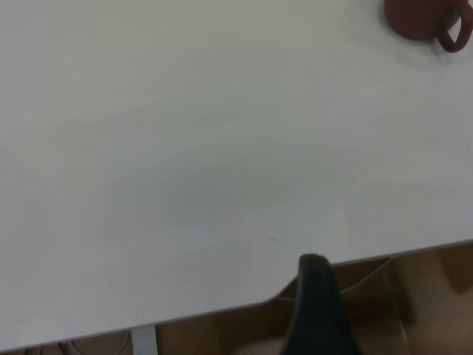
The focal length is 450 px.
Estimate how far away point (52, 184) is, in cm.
51.2
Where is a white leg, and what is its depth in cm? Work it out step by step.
Location: (145, 340)
Edge pixels: (132, 341), (156, 339)
Apparent size = sqrt((156 - 132)^2 + (341 - 339)^2) = 24 px
Actual size: about 7.0 cm
Depth = focal length * actual size / apparent size = 450 * 7.0 / 24 = 131.2 cm
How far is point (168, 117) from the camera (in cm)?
53.9
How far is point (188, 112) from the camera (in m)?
0.54
